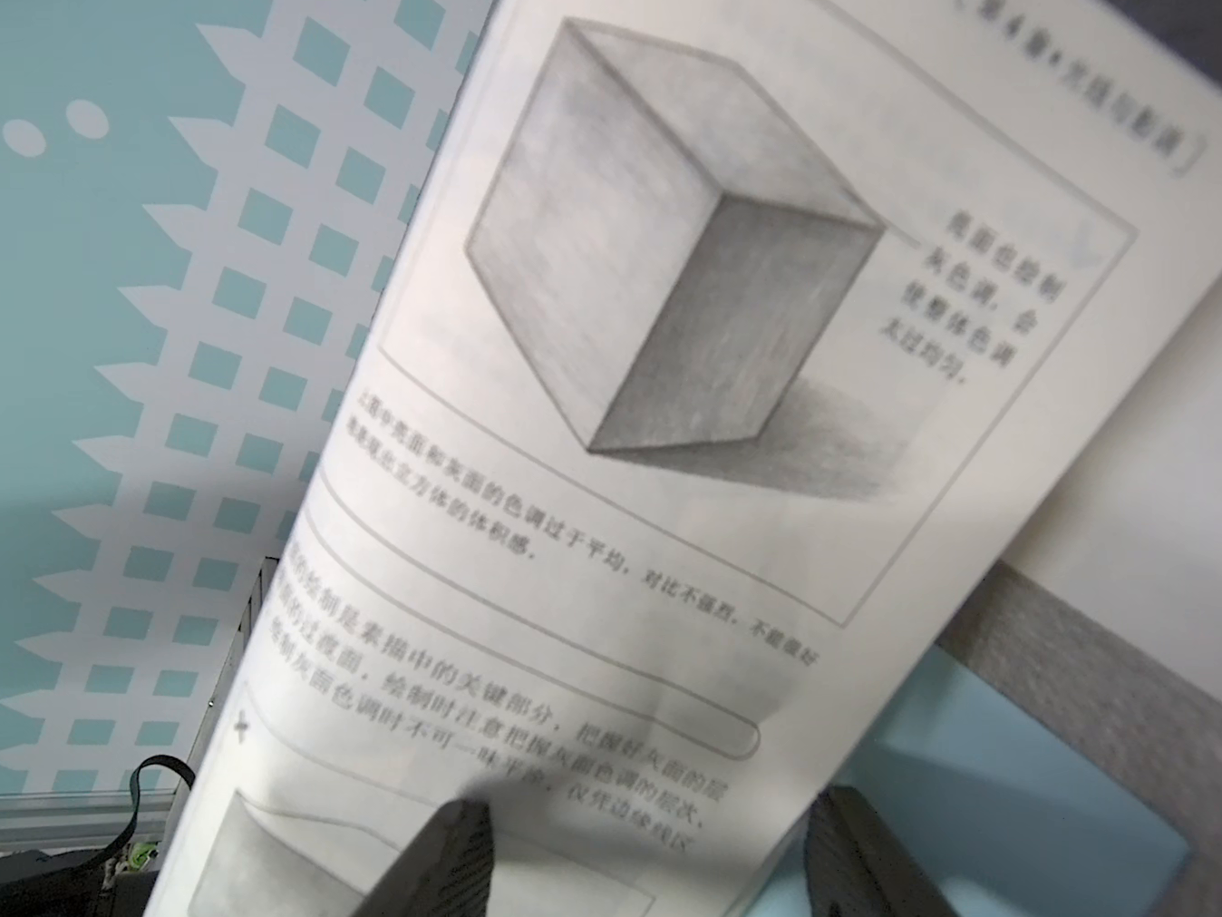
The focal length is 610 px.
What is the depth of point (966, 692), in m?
0.09
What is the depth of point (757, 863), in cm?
10.6
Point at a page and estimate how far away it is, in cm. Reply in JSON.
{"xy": [822, 232], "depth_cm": 7.1}
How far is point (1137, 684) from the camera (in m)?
0.07
